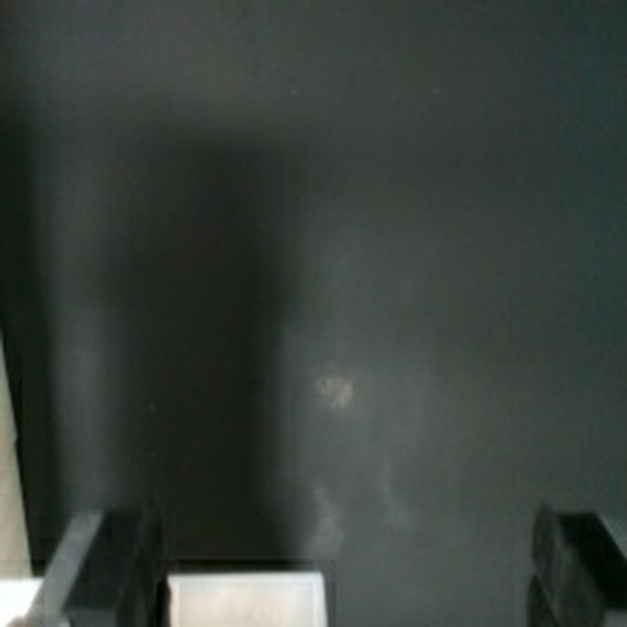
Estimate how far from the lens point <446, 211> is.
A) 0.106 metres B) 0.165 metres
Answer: B)
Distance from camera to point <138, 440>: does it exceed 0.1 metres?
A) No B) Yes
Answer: B)
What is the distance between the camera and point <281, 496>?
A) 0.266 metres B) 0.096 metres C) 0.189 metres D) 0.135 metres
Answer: C)
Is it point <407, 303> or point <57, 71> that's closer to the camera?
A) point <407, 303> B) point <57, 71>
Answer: B)
